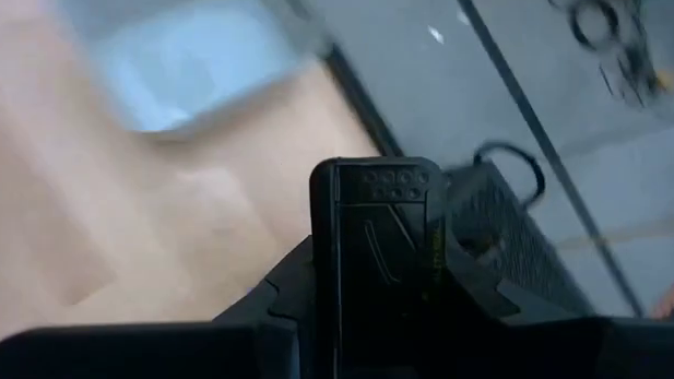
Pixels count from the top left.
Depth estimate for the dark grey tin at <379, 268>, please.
Roughly 8.1 cm.
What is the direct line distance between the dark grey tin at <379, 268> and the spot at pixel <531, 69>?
Roughly 190.7 cm.
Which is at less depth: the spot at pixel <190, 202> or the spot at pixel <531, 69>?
The spot at pixel <190, 202>.
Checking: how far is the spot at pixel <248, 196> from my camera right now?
Roughly 37.4 cm.
